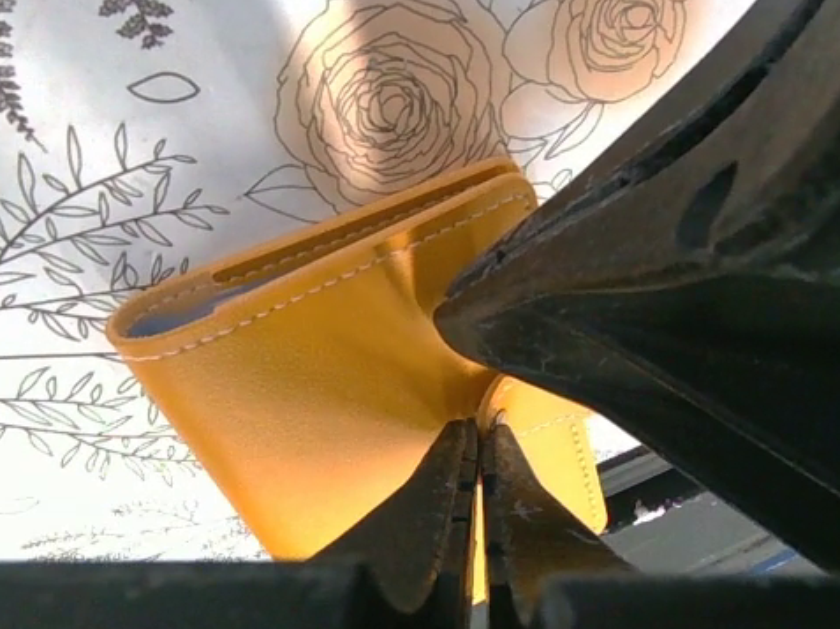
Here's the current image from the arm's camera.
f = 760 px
**Give me the side offset to the card holder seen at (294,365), measured from the fingertips. [inches]**
1.2 left

